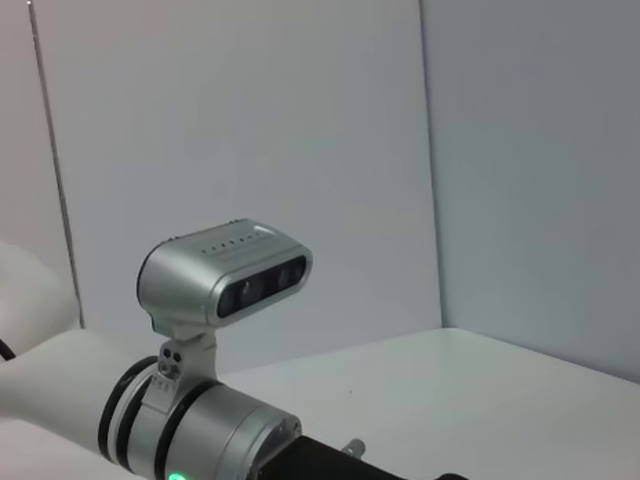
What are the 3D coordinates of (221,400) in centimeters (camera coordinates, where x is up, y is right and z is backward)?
(-7.7, -4.7, -40.0)

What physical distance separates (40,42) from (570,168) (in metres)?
0.485

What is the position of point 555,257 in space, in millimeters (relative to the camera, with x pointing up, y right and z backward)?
(-16, 222, -779)

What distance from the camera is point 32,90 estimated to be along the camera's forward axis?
768mm

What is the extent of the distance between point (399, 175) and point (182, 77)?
10.09 inches

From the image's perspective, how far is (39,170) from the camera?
77.9 centimetres

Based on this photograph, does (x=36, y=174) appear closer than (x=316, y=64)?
Yes

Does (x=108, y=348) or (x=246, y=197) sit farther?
(x=246, y=197)

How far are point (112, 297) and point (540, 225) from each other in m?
0.417

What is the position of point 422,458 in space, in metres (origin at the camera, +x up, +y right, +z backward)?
(-0.158, 0.074, -0.596)

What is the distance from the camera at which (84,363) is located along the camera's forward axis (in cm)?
42.1

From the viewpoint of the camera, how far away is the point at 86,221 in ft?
2.627

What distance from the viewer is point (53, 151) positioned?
0.781 metres

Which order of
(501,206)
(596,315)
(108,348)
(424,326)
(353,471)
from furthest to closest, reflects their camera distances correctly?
(424,326) > (501,206) > (596,315) > (108,348) > (353,471)

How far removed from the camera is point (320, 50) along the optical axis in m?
0.867

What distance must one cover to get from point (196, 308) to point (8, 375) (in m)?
0.119

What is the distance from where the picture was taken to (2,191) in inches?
30.28

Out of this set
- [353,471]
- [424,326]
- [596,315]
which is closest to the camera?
[353,471]

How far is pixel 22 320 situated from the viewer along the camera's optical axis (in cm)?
43.2

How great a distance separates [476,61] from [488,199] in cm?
13.9

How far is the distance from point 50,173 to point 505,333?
478mm

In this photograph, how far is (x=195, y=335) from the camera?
387mm
